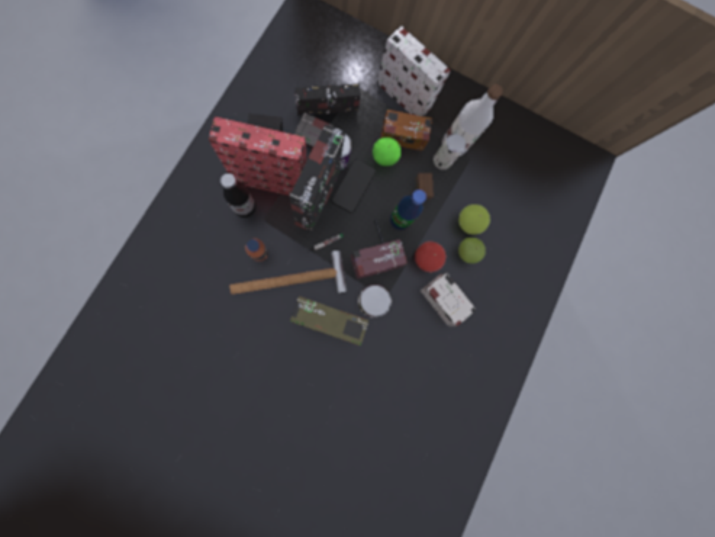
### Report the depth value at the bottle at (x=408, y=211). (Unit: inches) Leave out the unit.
41.4

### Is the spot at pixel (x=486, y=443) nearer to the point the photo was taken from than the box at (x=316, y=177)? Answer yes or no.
no

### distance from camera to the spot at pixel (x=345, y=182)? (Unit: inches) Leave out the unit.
47.4

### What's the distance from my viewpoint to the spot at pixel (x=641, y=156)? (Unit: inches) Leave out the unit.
82.6

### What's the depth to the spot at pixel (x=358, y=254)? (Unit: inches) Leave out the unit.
43.8

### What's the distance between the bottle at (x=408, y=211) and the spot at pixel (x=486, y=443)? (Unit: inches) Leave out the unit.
25.3

